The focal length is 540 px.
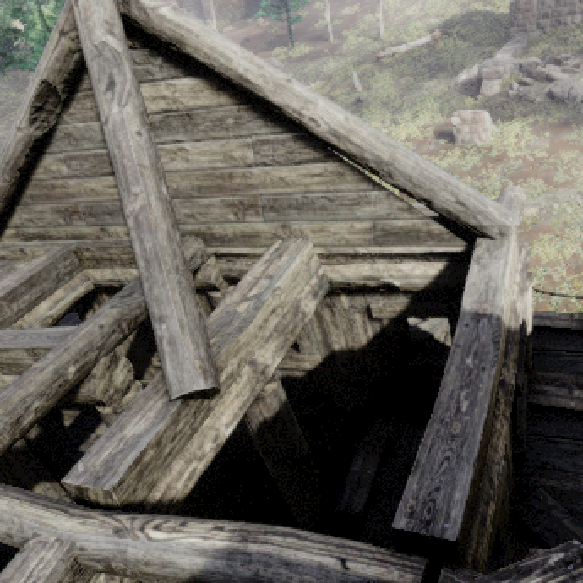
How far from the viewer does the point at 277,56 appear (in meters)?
51.3

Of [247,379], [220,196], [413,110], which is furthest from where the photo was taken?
[413,110]

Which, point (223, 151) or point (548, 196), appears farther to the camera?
point (548, 196)

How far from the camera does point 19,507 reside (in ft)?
12.9

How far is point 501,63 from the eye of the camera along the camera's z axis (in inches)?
932

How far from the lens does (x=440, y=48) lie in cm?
3532

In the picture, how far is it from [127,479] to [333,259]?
3.98m

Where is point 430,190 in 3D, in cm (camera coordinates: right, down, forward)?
(154, -108, 594)

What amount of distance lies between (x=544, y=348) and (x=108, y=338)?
6.97 meters

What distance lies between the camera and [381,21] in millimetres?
43963

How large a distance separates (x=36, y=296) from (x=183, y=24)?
4.28 meters

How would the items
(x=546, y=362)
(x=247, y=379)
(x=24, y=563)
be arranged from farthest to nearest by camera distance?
(x=546, y=362), (x=247, y=379), (x=24, y=563)

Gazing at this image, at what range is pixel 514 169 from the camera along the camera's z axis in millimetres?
18520

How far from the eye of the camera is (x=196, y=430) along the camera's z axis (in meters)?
4.83

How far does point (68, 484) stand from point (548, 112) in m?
22.2

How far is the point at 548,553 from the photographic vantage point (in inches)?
91.6

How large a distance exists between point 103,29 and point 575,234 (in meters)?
13.5

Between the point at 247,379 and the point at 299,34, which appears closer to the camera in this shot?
the point at 247,379

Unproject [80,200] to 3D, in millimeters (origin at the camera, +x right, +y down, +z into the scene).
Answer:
(-3006, -1265, 8336)

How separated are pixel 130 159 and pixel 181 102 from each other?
1874 mm

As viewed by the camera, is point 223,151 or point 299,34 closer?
point 223,151

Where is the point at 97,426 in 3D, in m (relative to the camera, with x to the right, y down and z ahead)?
(-3.29, 2.36, 9.44)

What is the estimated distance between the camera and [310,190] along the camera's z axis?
669 cm
